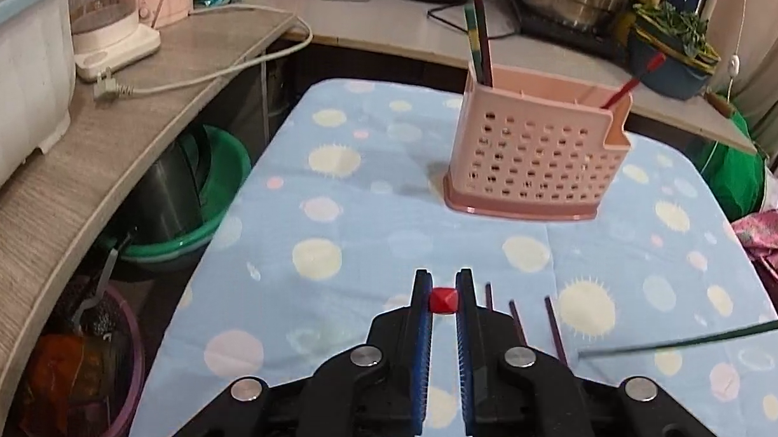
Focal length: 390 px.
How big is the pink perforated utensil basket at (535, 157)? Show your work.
Real size ≈ 15.6 cm
Edge pixels: (525, 218), (555, 76)
Size in pixels = √((555 − 525)² + (218 − 76)²) = 145 px
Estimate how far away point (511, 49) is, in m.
0.742
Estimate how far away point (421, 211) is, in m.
0.401
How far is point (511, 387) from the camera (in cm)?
7.1
